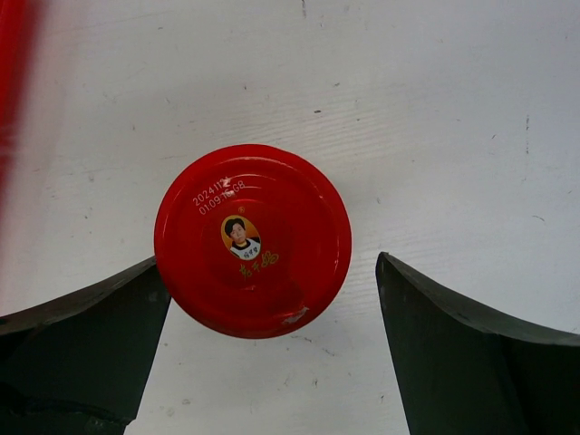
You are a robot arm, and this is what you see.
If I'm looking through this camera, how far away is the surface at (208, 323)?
12 cm
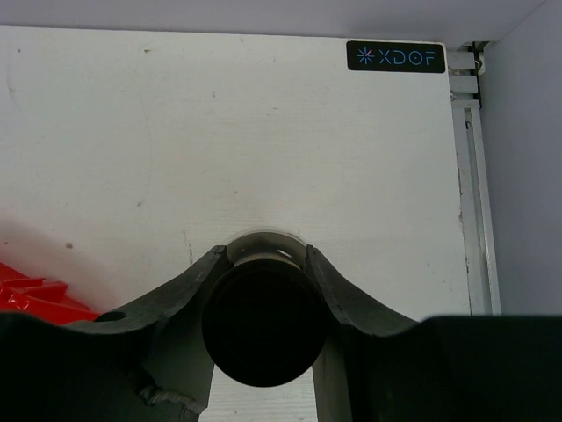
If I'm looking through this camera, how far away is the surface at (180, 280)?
10 cm
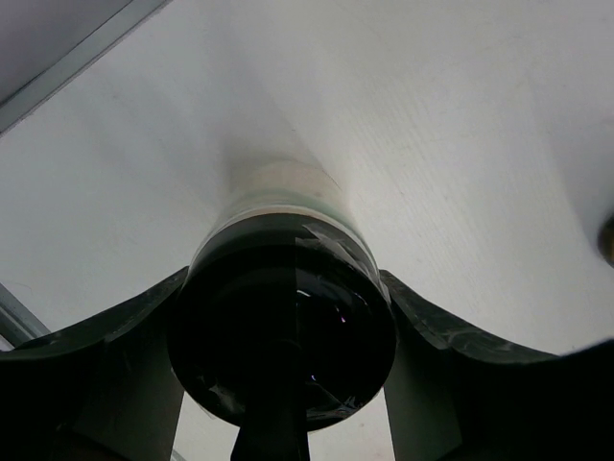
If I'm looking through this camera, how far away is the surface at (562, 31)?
19 cm
